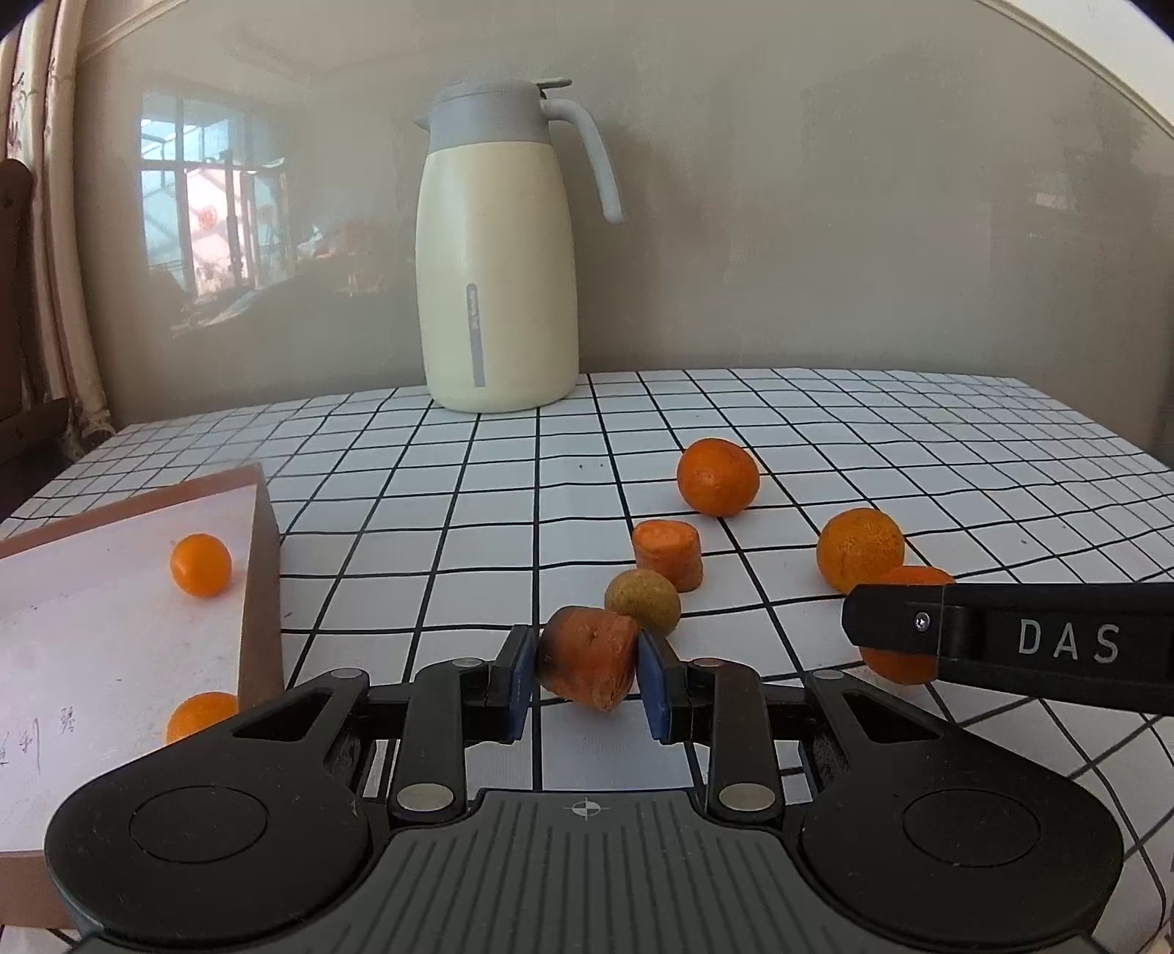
(1) If the photo were cut vertically halfway between the jug and the small orange at (715, 472), would the small orange at (715, 472) be on the right or left piece?
(A) left (B) right
Solution: B
(2) In a horizontally flipped copy of this image, which side of the jug would the small orange at (715, 472) be on, right or left?
(A) right (B) left
Solution: B
